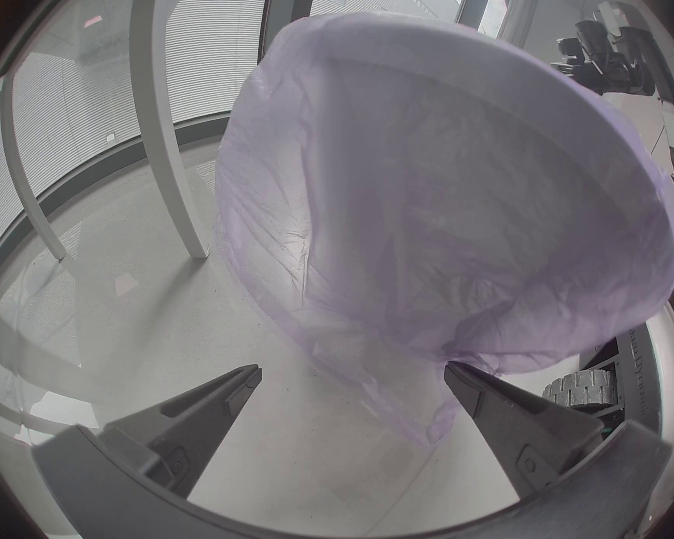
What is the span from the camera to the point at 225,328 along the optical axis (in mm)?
220

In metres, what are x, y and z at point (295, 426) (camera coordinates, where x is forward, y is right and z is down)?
(0.171, -0.044, 0.160)

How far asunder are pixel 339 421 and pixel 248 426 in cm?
9.5

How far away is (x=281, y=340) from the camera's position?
225mm

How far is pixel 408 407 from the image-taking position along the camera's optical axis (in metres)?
0.189

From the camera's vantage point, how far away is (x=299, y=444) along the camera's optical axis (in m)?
0.160

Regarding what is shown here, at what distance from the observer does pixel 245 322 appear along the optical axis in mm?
230

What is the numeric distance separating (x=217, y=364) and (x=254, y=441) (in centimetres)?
9.1

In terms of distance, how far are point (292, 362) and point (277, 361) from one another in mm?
17

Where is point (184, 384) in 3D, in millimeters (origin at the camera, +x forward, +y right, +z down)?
(171, -169, 125)

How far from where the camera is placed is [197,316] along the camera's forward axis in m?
0.220

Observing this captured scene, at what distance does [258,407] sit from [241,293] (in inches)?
5.55

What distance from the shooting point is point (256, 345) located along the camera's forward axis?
8.51 inches

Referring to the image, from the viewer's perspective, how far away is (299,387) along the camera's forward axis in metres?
0.197

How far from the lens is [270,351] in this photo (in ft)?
0.706

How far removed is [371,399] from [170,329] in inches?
10.02

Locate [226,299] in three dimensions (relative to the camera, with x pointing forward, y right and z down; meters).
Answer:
(0.241, -0.144, 0.039)

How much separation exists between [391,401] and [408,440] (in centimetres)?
5.0
